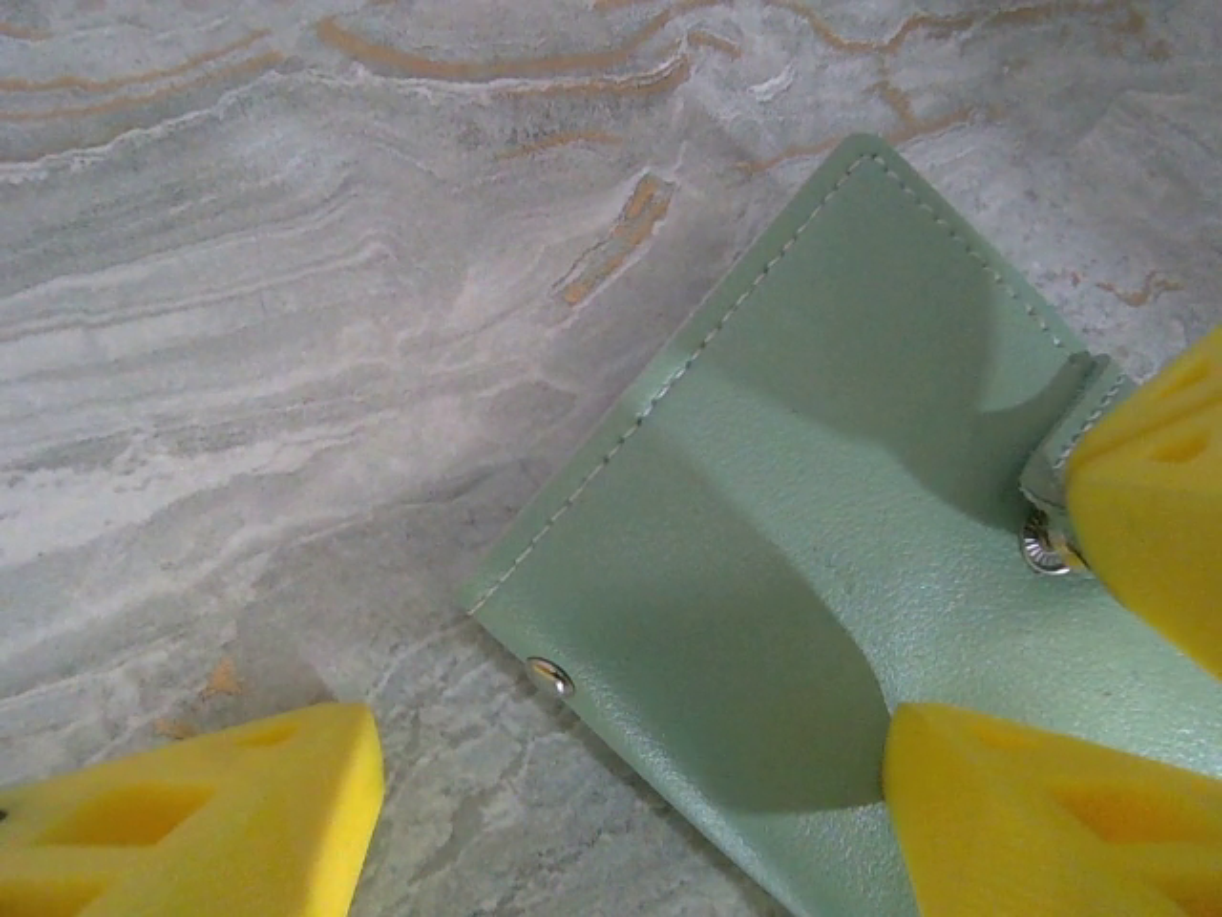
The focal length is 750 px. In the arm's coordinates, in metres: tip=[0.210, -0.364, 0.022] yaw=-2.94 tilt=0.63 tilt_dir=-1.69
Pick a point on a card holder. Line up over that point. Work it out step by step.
Card holder: at (802, 516)
Where the gripper would land: (630, 741)
Gap right in the image ≈ 0.020 m
Gap up in the image ≈ 0.028 m
Image right, in the arm's axes = (cos(yaw), sin(yaw)) = (cos(-2.94), sin(-2.94)) = (-0.980, -0.200)
Image up, in the arm's axes = (-sin(yaw), cos(yaw)) = (0.200, -0.980)
Move = gap right × image right + gap up × image up = 0.020 × (-0.980, -0.200) + 0.028 × (0.200, -0.980) = (-0.014, -0.031) m
Goal = tip + move = (0.210, -0.364) + (-0.014, -0.031) = (0.196, -0.395) m
Length of the move = √((-0.014)² + (-0.031)²) = 0.034 m
Lined up before the move (within 0.02 m)? 0.034 ≥ 0.02, so no
